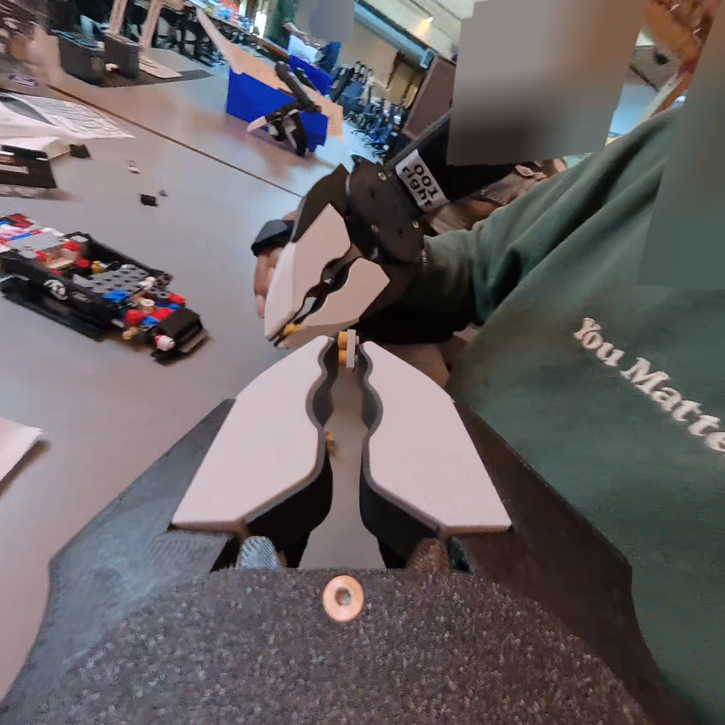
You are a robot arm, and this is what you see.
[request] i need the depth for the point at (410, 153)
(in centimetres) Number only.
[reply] 21.8
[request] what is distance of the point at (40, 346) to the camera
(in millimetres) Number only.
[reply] 197
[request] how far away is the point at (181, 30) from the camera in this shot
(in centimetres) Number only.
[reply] 479.4
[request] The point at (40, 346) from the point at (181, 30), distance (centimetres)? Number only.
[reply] 705.4
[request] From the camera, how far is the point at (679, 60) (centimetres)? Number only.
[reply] 415.1
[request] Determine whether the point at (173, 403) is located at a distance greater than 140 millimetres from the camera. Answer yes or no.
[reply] Yes
